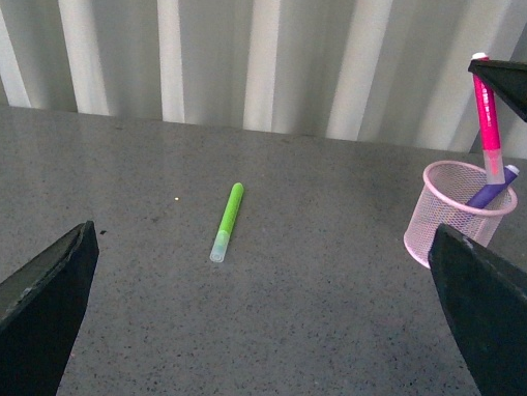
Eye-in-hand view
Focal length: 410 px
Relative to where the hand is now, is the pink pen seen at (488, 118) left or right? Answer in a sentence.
With the gripper as reference, the pink pen seen at (488, 118) sits to the right.
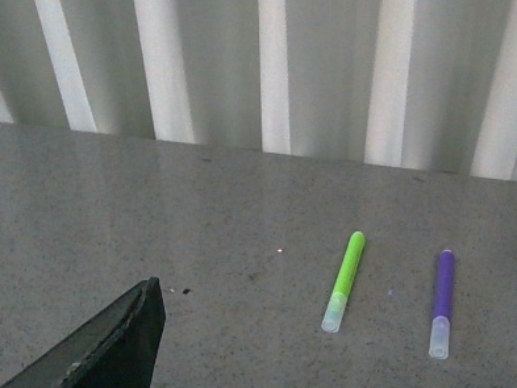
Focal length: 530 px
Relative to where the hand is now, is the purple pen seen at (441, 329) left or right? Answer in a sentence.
With the gripper as reference, the purple pen seen at (441, 329) sits to the right.
